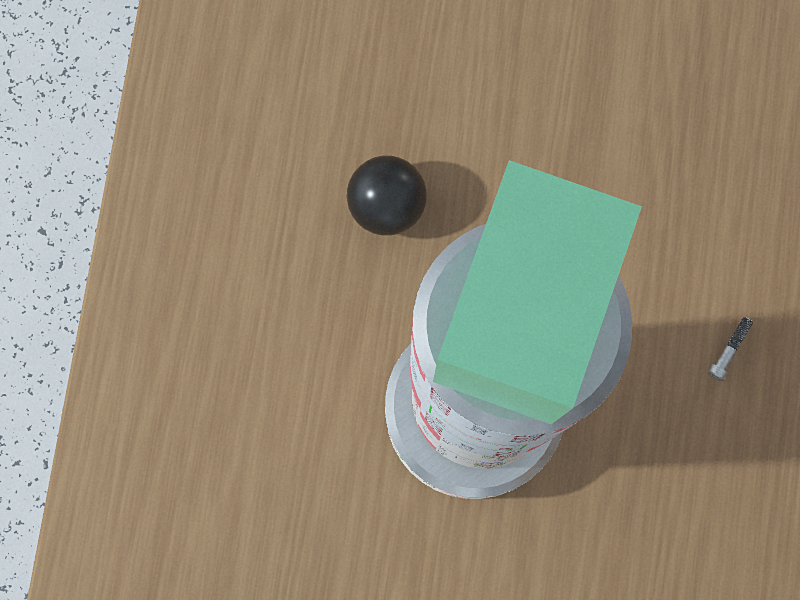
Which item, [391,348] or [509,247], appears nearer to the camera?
[509,247]

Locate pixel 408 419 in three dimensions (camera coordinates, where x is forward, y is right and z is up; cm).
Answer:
(66.3, 0.4, -5.6)

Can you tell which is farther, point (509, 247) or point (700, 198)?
point (700, 198)

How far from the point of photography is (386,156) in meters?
0.691

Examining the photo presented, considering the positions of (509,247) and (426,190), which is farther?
(426,190)

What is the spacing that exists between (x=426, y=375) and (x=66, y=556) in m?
0.328

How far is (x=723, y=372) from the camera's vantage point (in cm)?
69.3

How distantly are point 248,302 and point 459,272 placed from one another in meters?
0.297

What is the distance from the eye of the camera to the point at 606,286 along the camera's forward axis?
14.61 inches

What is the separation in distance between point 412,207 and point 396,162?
23 millimetres

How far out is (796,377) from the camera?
0.702 meters

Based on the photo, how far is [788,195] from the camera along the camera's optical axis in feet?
2.352

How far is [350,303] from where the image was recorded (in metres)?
0.708

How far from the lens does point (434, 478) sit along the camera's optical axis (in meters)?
0.660

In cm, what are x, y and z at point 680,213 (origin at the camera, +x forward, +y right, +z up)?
(71.5, 14.1, 4.3)

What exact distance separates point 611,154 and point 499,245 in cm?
36.2

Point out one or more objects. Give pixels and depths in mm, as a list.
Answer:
- bolt (730, 350): 696 mm
- ball (386, 195): 677 mm

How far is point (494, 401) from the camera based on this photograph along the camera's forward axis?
0.413m
